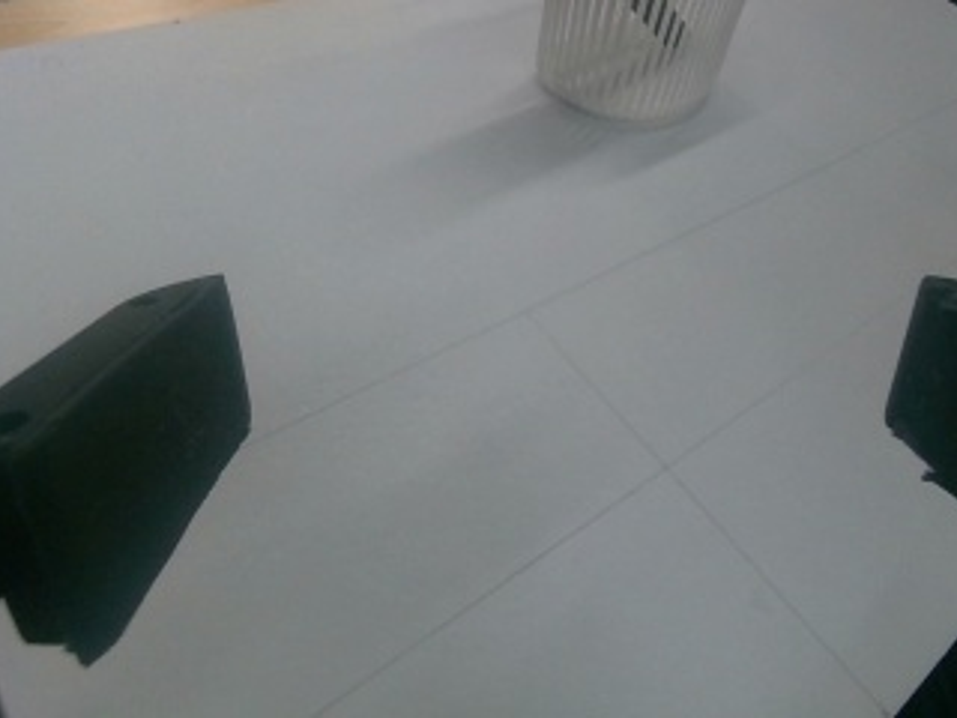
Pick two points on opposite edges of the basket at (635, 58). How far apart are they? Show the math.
Actual size ≈ 10.9 cm
Opposite edges: (536, 62), (722, 62)
Size in the image = 722 − 536 = 186 px
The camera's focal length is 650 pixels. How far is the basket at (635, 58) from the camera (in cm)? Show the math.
Depth = focal length × actual size ÷ size in the image = 650 × 10.9 ÷ 186 = 38.1 cm
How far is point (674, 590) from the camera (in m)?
0.226
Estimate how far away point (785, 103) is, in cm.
43.1
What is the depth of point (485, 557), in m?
0.223
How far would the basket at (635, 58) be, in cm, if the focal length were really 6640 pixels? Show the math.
Depth = focal length × actual size ÷ size in the image = 6640 × 10.9 ÷ 186 = 389.1 cm
